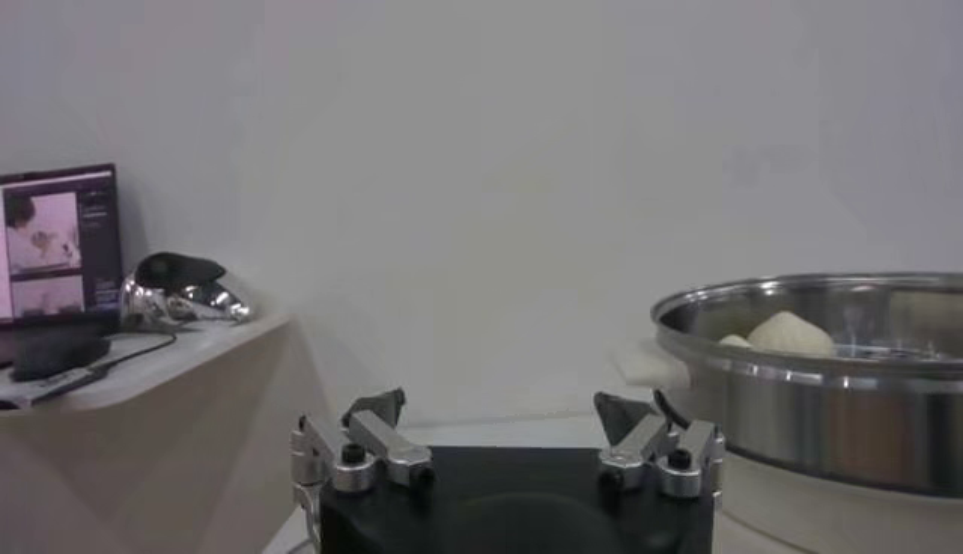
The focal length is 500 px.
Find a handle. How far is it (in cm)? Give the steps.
Location: (650, 368)
Opposite edges: (613, 363), (683, 363)
Apparent size = 683 - 613 = 70 px
Real size: about 5.2 cm
Distance from the camera = focal length * real size / apparent size = 500 * 5.2 / 70 = 37.1 cm
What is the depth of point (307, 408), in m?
0.83
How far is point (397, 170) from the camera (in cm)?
76.1
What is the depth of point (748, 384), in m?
0.31
